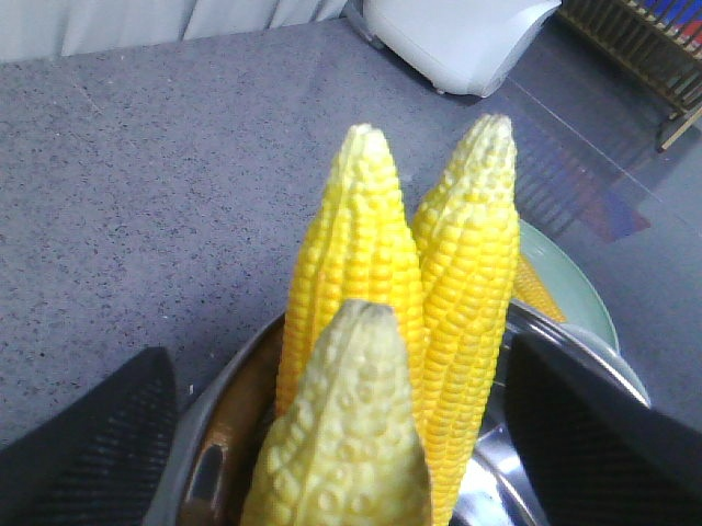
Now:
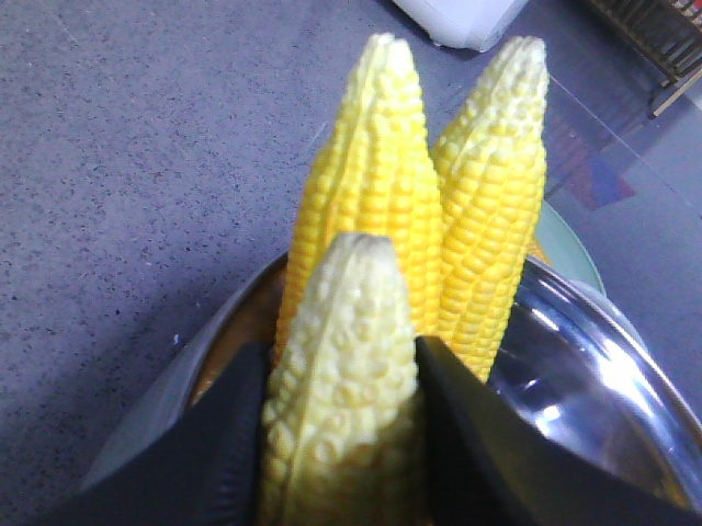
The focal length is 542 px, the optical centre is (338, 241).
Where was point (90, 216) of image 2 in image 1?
[112, 274]
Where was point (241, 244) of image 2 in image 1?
[253, 295]
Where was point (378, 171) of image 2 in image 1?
[360, 244]
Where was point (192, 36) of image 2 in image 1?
[206, 99]
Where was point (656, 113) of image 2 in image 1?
[664, 146]
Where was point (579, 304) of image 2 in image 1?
[569, 345]
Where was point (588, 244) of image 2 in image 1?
[598, 281]
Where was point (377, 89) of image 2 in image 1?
[356, 172]
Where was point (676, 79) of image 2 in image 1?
[683, 111]
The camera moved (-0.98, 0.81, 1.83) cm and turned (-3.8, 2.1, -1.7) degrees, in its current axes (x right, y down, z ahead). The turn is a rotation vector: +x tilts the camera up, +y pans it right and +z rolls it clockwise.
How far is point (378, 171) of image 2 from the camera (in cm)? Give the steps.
Match in image 1: (360, 244)
Lens distortion: small
Without the rotation = (360, 244) rotated by (3.8, -2.1, 1.7) degrees = (341, 208)
Shift in x = 341 - 378 = -37 px
Pixels from centre = 341 - 338 = 3 px
Depth = (focal length * move right - pixels from centre * move ahead) / shift = (542 * (-0.98) - 3 * 1.83) / (-37) = (-531.16 - 5.49) / (-37) = -536.65 / (-37) = 14.5 cm
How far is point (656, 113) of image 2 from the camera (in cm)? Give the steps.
Match in image 1: (664, 146)
Lens distortion: small
Without the rotation = (664, 146) rotated by (3.8, -2.1, 1.7) degrees = (645, 120)
Shift in x = 645 - 656 = -11 px
Pixels from centre = 645 - 338 = 307 px
Depth = (focal length * move right - pixels from centre * move ahead) / shift = (542 * (-0.98) - 307 * 1.83) / (-11) = (-531.16 - 561.81) / (-11) = -1092.97 / (-11) = 99.4 cm
